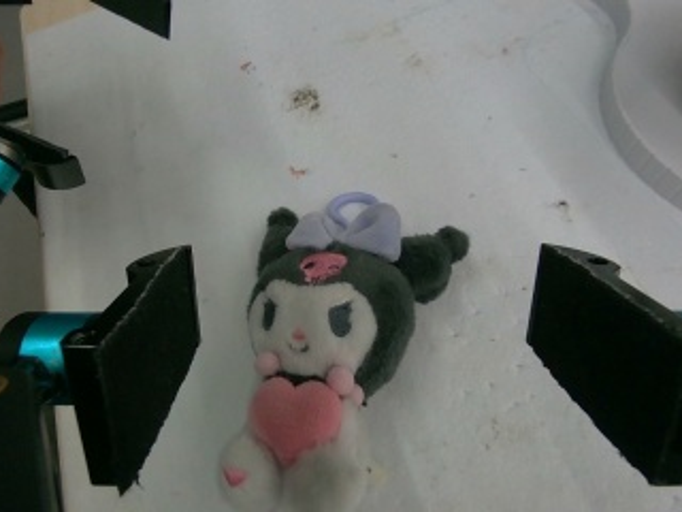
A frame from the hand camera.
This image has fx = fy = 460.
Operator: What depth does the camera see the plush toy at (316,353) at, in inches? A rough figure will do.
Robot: 6 in
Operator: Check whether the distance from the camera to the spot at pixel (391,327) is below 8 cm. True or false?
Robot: False
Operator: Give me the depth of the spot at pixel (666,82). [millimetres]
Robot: 245 mm
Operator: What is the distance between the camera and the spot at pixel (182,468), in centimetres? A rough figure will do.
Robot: 19 cm
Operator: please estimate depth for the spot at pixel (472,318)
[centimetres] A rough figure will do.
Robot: 21 cm
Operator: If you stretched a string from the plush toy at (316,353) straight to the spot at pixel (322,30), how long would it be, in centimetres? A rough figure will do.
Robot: 24 cm
